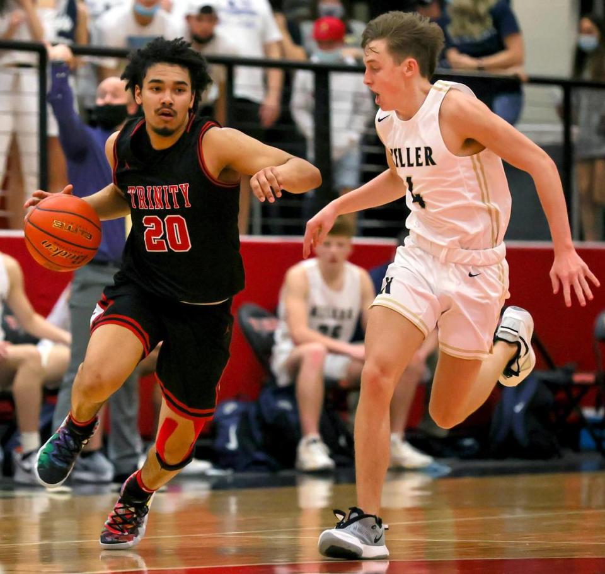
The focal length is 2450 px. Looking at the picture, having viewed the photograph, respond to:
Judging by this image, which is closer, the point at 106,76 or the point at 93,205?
the point at 93,205

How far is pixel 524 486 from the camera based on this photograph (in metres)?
15.5

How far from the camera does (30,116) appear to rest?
1766 cm

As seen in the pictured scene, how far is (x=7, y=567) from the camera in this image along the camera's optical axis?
8977mm

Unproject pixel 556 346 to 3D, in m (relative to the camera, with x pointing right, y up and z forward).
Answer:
(2.24, -0.53, 21.66)

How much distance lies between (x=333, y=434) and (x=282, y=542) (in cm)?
746

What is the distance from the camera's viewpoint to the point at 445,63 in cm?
2017

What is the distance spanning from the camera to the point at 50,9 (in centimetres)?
1777

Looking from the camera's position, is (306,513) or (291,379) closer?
(306,513)

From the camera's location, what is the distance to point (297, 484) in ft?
50.9

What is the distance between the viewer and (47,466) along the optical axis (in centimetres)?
980

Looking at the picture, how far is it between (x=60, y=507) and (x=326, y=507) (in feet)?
4.64

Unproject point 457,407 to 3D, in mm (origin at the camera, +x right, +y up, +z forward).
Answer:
(671, -521, 10648)

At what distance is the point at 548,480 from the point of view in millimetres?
16219

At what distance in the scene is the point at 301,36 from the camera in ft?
67.0

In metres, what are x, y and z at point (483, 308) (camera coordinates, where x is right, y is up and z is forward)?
(0.76, -0.09, 10.27)

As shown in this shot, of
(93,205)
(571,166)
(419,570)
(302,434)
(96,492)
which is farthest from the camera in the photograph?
(571,166)

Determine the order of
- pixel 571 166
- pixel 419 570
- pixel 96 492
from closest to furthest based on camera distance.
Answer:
pixel 419 570
pixel 96 492
pixel 571 166

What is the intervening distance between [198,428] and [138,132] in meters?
1.29

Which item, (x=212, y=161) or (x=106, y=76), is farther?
(x=106, y=76)

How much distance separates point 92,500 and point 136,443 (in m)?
1.93

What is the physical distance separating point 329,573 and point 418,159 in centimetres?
209

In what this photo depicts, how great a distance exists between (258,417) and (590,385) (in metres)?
3.46
